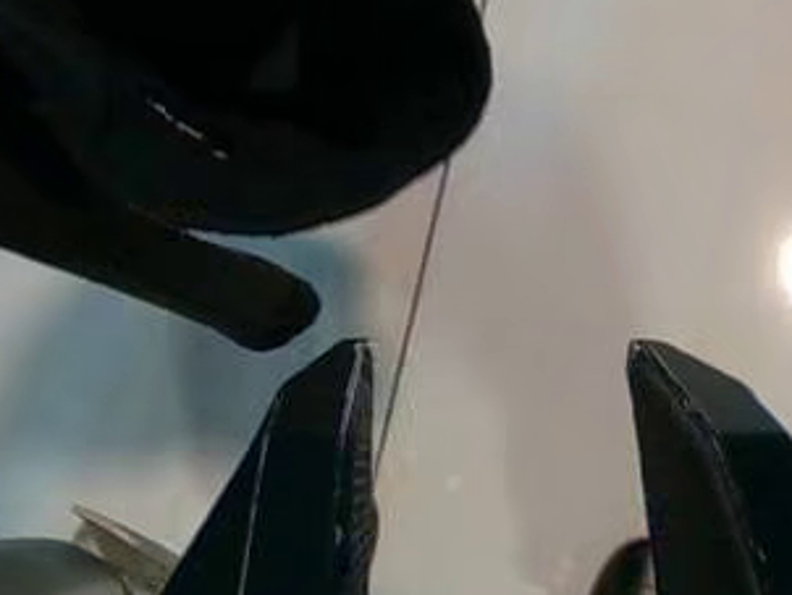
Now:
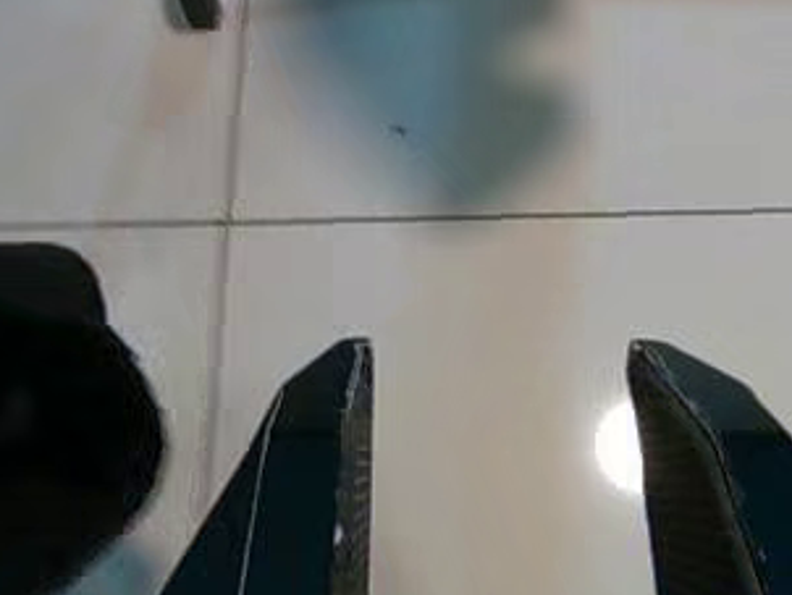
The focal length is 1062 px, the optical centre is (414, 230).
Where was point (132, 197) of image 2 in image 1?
out of view
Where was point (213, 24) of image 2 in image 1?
out of view
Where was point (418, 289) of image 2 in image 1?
out of view
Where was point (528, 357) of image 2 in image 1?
out of view
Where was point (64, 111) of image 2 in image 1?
out of view
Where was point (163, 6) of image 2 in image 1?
out of view
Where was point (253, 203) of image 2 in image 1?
out of view
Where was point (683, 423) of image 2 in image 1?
on the gripper
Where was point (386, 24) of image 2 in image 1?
out of view
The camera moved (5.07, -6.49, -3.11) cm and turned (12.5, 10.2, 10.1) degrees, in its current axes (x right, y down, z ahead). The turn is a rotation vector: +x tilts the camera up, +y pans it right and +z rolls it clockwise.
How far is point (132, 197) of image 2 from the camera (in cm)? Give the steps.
Match in image 1: out of view, so can't triangulate
Depth by eye: about 86.6 cm
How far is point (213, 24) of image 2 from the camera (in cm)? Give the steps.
Match in image 1: out of view, so can't triangulate
Depth by eye: about 91.3 cm
